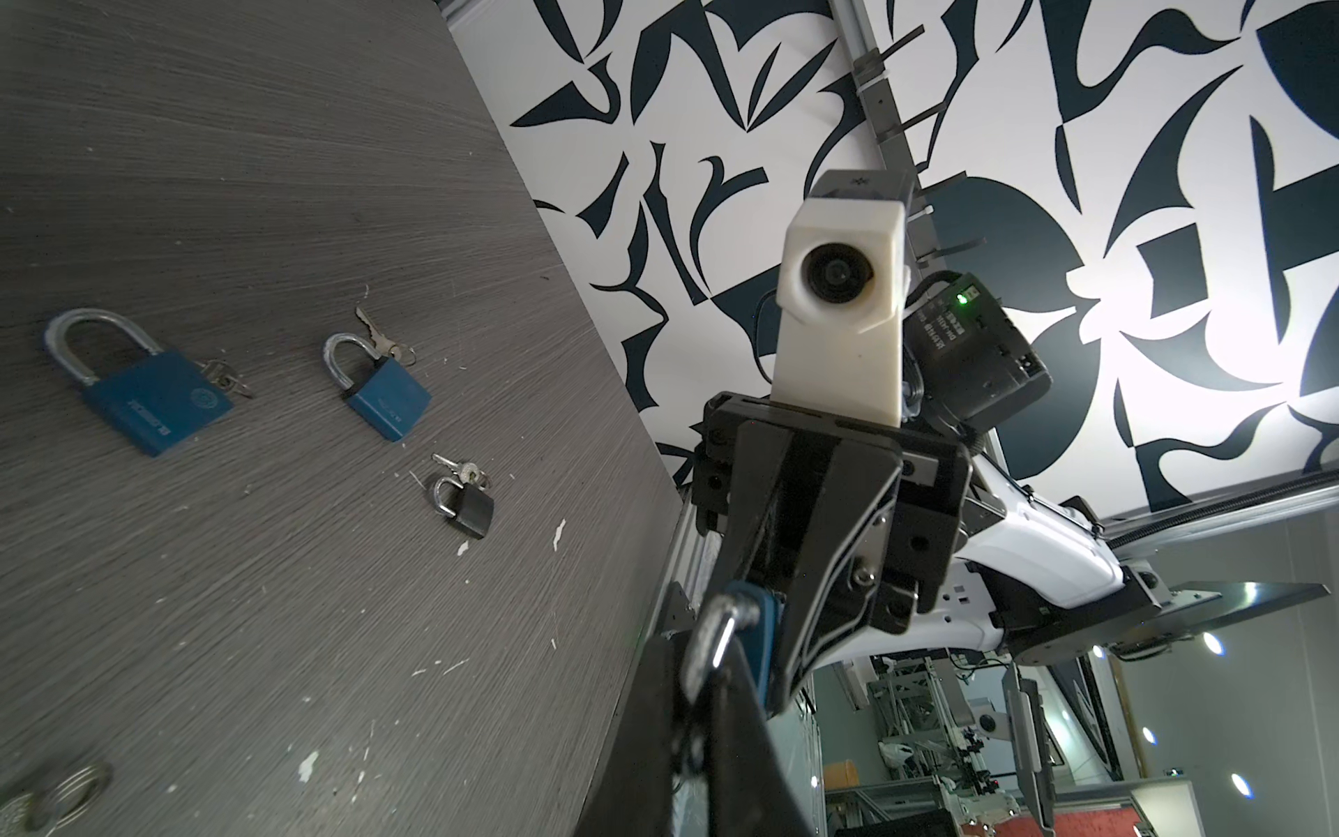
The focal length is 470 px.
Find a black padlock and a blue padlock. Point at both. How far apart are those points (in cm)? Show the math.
Black padlock: pixel (467, 510), depth ~ 34.7 cm
Blue padlock: pixel (388, 399), depth ~ 31.4 cm
Gap in the image plane ~ 8.6 cm
Depth gap = 34.7 - 31.4 = 3.3 cm
Distance = sqrt(gap in the image plane**2 + depth gap**2) = sqrt(8.6**2 + 3.3**2) = 9.2 cm
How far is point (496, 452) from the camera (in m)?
0.409
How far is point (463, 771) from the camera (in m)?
0.290
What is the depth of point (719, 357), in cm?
72.4
